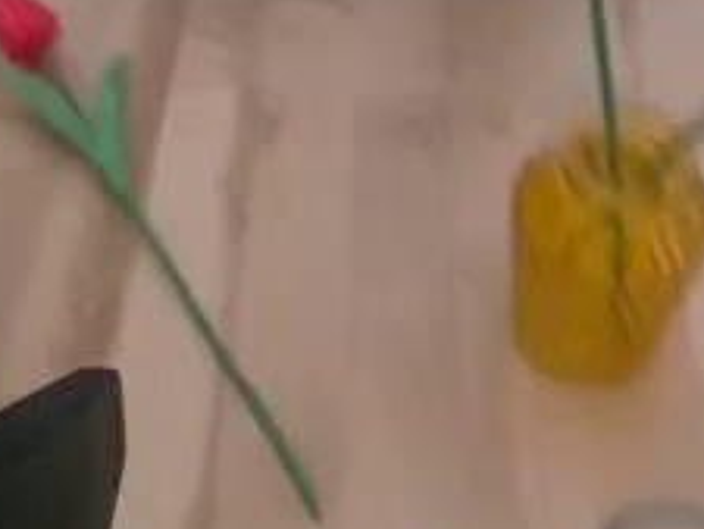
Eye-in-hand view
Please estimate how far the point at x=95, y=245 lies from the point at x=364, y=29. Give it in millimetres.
about 191 millimetres

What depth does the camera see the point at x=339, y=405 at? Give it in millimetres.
about 399 millimetres

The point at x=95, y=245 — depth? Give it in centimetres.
about 45.2 centimetres

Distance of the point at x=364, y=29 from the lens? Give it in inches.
about 21.3 inches

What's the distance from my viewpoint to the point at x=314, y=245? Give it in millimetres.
about 449 millimetres

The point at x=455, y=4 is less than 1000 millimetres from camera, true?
yep

